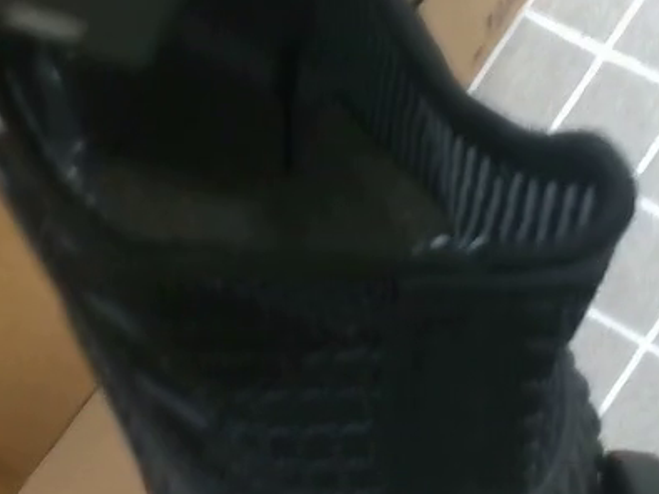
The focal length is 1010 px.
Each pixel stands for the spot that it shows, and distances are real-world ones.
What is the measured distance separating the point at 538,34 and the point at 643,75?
1.85 inches

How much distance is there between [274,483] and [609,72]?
307mm

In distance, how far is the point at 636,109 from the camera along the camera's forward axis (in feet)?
1.357

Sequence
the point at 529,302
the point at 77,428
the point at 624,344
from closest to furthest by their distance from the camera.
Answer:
the point at 529,302, the point at 77,428, the point at 624,344

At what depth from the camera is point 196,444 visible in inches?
6.55

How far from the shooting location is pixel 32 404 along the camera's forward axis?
0.441 meters

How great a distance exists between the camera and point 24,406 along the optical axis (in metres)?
0.441

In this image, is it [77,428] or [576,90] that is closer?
[77,428]

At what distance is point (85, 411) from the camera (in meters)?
0.298

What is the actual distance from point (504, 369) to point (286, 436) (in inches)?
1.42

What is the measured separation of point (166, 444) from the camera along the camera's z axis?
0.173 metres

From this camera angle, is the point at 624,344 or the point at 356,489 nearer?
the point at 356,489

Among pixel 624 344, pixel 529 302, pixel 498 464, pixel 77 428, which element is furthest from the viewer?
pixel 624 344

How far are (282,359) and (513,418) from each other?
0.117 feet

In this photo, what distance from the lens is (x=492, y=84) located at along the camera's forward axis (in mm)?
432

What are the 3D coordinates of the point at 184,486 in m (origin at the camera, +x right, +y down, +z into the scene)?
(-0.025, 0.042, 0.175)

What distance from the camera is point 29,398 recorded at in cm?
44.2

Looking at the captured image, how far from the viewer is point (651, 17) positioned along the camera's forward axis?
0.422 metres

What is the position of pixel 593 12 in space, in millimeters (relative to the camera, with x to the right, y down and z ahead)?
(109, -96, 429)

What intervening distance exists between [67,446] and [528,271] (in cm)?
20.9

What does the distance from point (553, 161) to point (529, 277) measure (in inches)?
0.87

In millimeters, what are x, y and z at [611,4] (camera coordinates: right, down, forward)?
(116, -100, 428)
